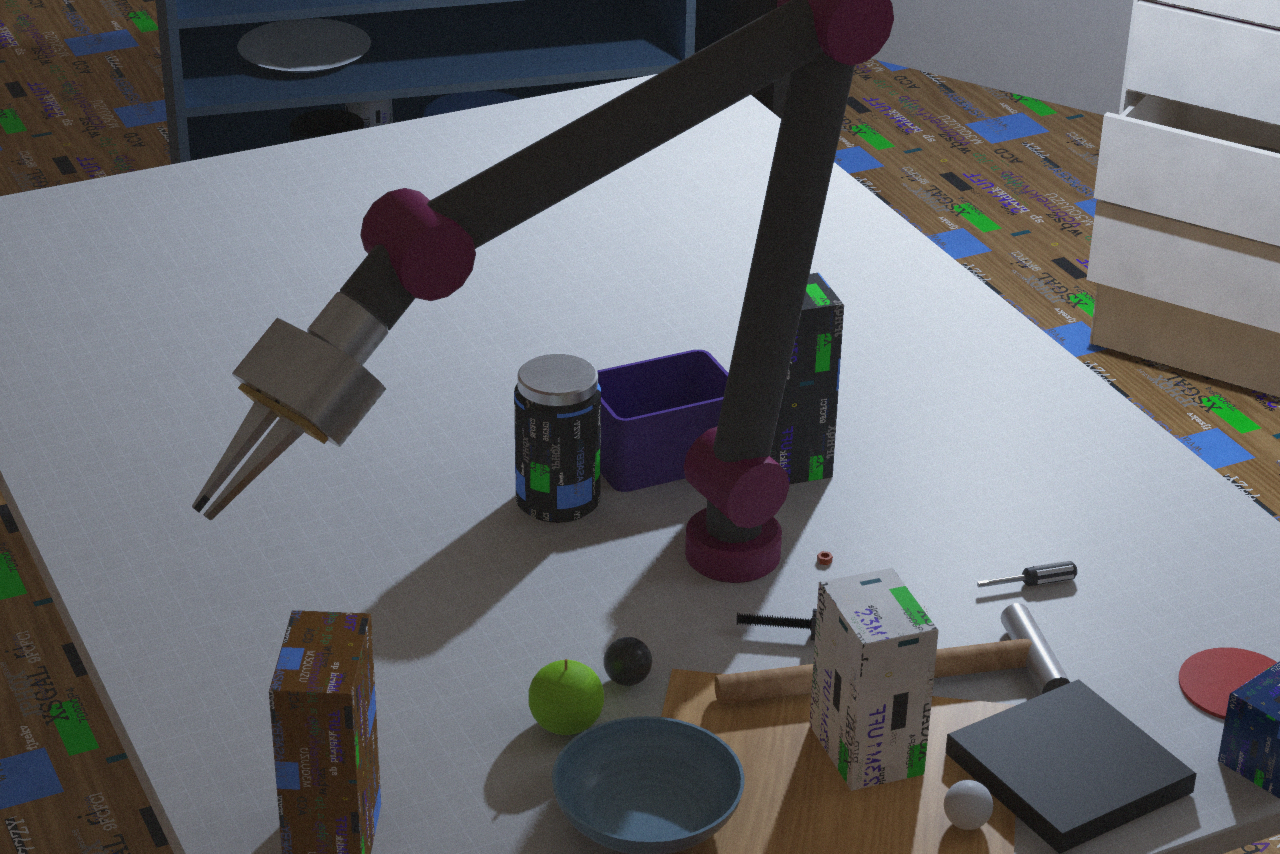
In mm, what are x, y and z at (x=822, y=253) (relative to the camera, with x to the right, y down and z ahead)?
(211, -200, 2843)

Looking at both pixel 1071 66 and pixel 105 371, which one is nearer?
pixel 105 371

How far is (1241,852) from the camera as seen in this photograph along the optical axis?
2904 millimetres

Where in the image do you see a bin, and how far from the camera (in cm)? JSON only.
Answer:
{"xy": [661, 433], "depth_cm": 239.6}

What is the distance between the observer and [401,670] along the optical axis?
7.118ft

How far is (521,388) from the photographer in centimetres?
230.8

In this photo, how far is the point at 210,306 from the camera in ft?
8.912

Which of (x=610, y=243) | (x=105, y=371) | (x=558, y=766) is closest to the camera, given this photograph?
(x=558, y=766)

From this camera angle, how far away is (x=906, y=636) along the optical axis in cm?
196.9

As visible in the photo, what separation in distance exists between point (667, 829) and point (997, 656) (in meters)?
0.361

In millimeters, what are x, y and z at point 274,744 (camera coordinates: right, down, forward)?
(-275, 239, 1857)

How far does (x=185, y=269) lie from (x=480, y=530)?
62.8cm

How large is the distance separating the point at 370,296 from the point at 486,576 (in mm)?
400

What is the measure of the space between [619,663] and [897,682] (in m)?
0.265

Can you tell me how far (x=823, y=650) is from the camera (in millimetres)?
2046

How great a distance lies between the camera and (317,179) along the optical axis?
2985 millimetres

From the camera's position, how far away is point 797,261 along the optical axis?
215.3 cm

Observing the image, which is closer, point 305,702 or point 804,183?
point 305,702

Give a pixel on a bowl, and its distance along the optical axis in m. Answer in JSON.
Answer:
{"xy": [648, 784], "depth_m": 2.035}
